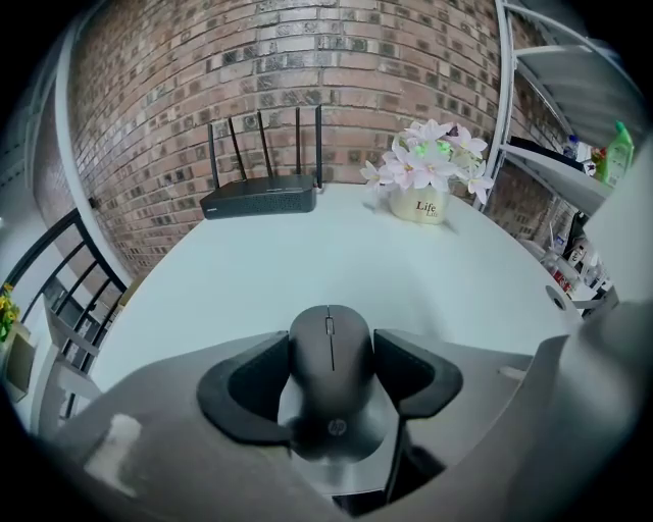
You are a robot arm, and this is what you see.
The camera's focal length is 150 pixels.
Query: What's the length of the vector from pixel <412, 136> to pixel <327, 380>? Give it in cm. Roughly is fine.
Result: About 33 centimetres, straight-line.
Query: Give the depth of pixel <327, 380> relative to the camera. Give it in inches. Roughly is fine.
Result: Estimated at 3 inches.
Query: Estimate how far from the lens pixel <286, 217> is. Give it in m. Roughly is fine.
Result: It's about 0.28 metres away.
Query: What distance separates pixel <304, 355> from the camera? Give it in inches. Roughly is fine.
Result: The depth is 4 inches.
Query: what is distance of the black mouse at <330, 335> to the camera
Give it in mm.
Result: 108 millimetres.
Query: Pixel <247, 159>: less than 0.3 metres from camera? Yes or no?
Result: No.
